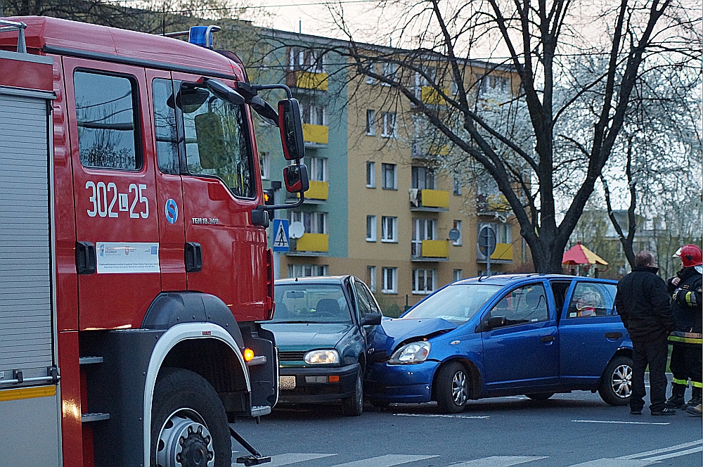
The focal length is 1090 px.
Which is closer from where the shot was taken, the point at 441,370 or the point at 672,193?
the point at 441,370

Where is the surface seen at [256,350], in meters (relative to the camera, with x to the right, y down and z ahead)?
(-0.71, 0.87, 8.11)

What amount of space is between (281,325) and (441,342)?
1.94 metres

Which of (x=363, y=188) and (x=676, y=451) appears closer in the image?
(x=676, y=451)

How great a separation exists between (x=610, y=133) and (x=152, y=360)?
59.3 ft

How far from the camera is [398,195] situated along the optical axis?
201 ft

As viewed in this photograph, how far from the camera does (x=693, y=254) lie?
13.2m

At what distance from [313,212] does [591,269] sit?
20.2 metres

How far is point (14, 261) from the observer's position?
236 inches

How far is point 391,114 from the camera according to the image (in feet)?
75.7

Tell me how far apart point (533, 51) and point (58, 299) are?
17908mm

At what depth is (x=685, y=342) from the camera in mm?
12945

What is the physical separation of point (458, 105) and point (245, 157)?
1541 cm

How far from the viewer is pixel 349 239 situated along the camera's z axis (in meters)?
58.6

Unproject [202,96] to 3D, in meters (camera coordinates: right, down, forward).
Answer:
(-1.06, -0.97, 7.73)

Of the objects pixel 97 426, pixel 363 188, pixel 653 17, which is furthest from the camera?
pixel 363 188

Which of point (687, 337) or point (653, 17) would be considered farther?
point (653, 17)

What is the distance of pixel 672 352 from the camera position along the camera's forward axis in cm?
1337

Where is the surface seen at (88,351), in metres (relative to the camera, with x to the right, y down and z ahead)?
(-1.60, 0.72, 6.61)

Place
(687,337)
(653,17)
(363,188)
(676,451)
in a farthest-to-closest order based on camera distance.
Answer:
(363,188) > (653,17) > (687,337) > (676,451)

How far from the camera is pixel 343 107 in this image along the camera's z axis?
2186cm

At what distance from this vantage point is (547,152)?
23750 millimetres

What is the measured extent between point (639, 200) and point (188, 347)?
37.3 meters
